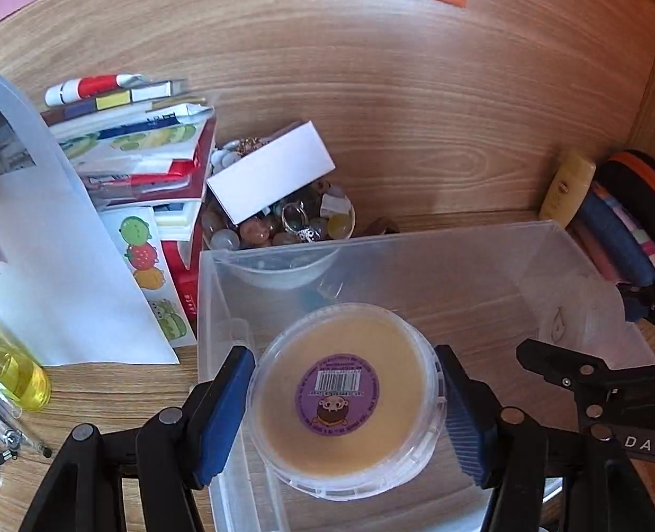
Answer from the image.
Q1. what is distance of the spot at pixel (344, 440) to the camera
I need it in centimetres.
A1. 9.3 cm.

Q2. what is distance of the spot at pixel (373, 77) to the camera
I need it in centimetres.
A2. 21.9 cm.

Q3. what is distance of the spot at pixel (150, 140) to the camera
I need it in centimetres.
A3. 12.8 cm.

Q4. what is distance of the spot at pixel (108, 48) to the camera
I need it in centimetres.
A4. 15.2 cm.

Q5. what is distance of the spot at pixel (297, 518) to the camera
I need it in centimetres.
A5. 13.7 cm.

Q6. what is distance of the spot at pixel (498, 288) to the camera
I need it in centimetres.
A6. 25.2 cm.

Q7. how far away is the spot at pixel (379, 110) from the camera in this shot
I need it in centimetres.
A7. 24.0 cm.

